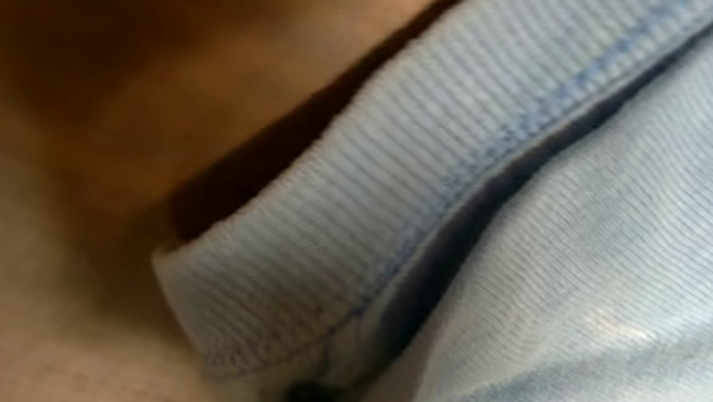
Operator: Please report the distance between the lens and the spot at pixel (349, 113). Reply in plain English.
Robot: In this image, the depth of the spot at pixel (349, 113) is roughly 0.068 meters.
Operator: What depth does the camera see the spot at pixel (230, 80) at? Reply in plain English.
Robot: The distance between the lens and the spot at pixel (230, 80) is 0.065 meters.
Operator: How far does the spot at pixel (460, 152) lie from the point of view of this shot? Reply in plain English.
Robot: The camera is separated from the spot at pixel (460, 152) by 0.073 meters.
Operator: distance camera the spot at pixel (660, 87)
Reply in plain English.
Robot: In this image, the depth of the spot at pixel (660, 87) is roughly 0.074 meters.
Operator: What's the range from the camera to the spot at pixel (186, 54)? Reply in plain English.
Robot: The picture puts the spot at pixel (186, 54) at a depth of 0.063 meters.
